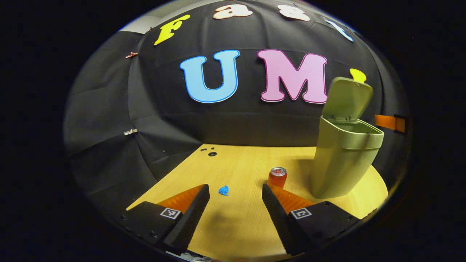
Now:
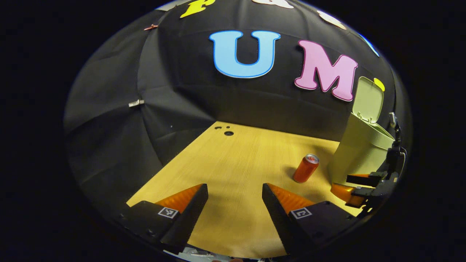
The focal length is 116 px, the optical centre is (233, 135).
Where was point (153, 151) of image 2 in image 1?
[149, 172]
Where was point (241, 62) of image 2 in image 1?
[210, 87]
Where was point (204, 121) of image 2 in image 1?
[192, 144]
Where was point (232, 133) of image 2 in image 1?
[215, 153]
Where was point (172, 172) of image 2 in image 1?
[161, 189]
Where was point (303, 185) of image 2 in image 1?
hidden
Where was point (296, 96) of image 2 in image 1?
[266, 111]
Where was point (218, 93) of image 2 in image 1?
[198, 118]
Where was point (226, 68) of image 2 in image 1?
[199, 96]
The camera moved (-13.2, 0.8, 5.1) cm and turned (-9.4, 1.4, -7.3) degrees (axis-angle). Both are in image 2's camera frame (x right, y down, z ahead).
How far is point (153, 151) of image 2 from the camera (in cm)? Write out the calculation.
In image 1: (149, 172)
Lens distortion: too large to triangulate
Depth ≈ 66.0 cm
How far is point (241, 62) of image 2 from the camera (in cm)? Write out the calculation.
In image 1: (210, 87)
Lens distortion: too large to triangulate
Depth ≈ 45.6 cm
